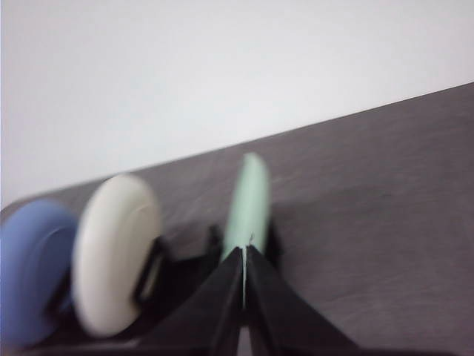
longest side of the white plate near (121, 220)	7.5 inches
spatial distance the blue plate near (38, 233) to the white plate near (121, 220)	5.2 inches
